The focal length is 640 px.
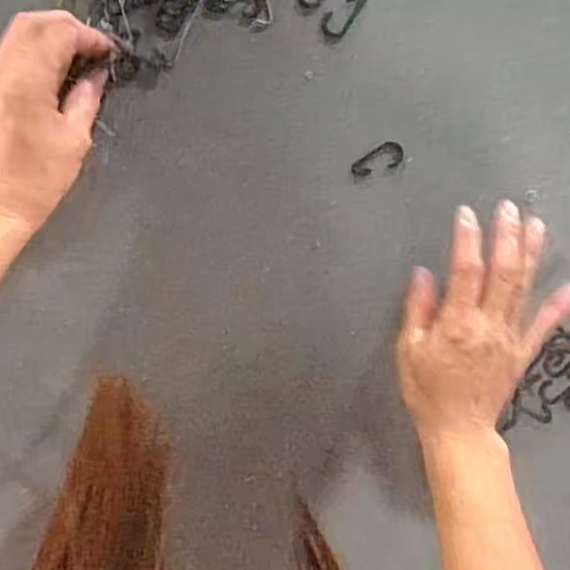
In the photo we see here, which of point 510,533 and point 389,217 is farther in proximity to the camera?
point 389,217

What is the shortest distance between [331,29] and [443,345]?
222 millimetres

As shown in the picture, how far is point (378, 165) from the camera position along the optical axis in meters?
0.448

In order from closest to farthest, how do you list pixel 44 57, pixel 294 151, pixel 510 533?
pixel 44 57 → pixel 510 533 → pixel 294 151

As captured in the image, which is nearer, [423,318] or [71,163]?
[71,163]

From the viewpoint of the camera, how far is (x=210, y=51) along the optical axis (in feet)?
1.364

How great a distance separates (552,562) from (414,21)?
411 millimetres

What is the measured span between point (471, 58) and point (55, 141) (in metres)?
0.289

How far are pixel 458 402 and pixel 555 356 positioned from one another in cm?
11.7

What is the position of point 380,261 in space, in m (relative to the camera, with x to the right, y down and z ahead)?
(0.065, -0.017, 0.459)

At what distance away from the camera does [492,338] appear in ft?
1.421

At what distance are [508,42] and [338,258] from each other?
18.7cm

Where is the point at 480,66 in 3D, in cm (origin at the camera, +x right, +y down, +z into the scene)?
(13.3, -15.2, 45.1)

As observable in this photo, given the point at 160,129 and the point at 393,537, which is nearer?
the point at 160,129

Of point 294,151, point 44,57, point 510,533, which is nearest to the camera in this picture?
point 44,57

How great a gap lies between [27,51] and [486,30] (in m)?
0.304

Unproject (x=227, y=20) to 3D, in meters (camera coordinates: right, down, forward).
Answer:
(-0.039, -0.176, 0.412)

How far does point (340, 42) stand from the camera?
1.411ft

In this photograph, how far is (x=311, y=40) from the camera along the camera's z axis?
42.6cm

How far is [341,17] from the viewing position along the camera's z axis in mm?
425

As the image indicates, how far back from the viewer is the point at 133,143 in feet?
1.366

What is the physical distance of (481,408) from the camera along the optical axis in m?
0.428

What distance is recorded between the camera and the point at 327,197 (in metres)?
0.448
